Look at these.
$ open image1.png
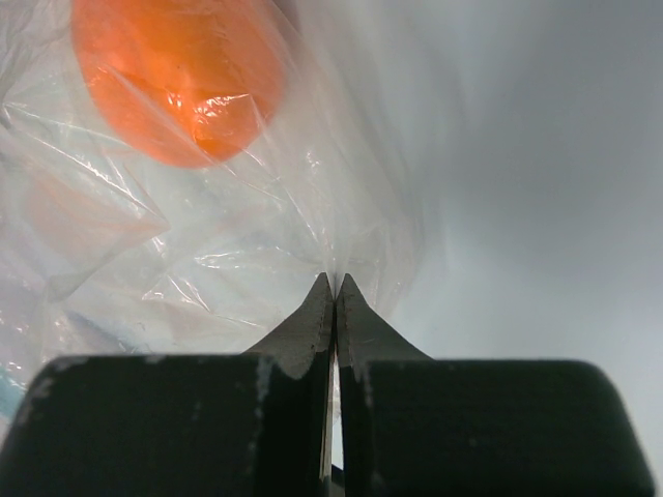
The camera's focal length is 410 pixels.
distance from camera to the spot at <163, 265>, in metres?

about 0.222 m

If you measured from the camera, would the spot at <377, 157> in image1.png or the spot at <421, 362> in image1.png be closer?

the spot at <421, 362> in image1.png

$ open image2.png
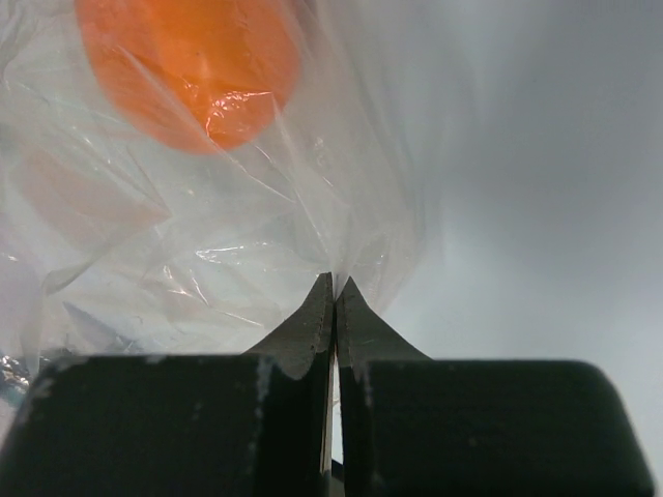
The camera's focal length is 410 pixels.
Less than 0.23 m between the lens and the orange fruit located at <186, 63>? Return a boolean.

true

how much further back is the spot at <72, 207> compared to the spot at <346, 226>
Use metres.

about 0.050 m

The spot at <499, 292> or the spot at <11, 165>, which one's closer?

the spot at <499, 292>

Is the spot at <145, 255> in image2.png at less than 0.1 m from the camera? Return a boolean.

false

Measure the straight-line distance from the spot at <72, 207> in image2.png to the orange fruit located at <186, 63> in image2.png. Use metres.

about 0.138 m

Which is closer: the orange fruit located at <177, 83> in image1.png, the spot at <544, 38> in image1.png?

the spot at <544, 38> in image1.png

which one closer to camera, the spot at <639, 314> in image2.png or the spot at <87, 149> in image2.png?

the spot at <639, 314> in image2.png

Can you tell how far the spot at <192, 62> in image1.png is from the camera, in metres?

about 0.153 m

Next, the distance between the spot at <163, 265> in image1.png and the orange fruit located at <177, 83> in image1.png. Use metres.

about 0.107 m

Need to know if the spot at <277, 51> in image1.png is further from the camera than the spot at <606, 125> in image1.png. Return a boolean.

true

